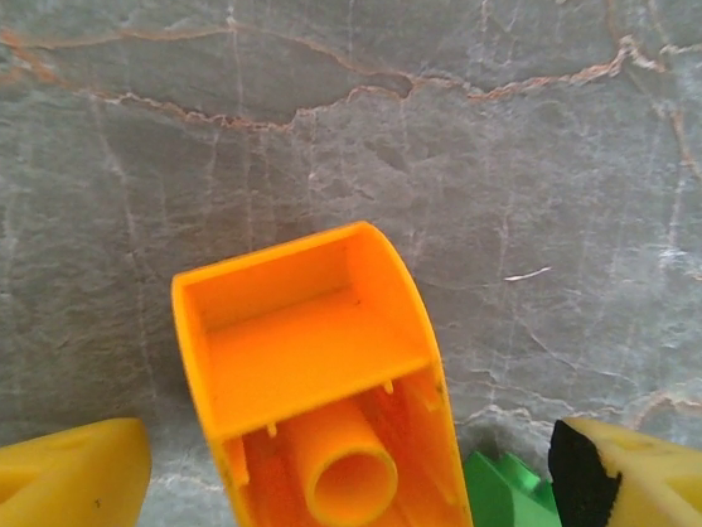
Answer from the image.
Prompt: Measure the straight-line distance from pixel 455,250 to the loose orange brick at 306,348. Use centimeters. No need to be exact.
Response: Around 5 cm, point to point.

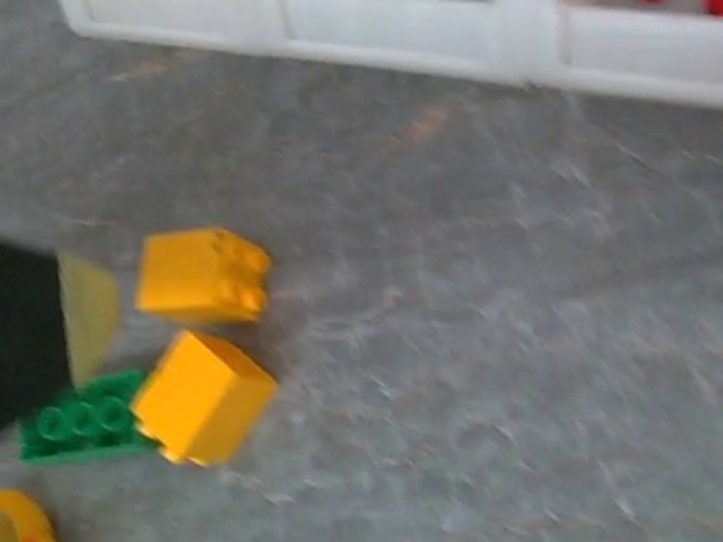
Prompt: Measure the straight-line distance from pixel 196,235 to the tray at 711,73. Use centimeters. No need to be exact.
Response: Around 20 cm, point to point.

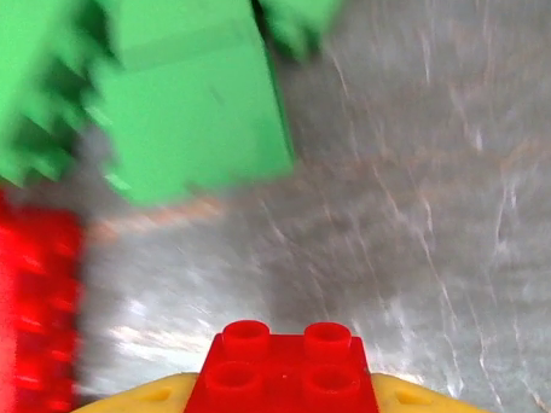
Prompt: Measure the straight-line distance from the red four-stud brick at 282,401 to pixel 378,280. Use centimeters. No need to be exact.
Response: Around 8 cm, point to point.

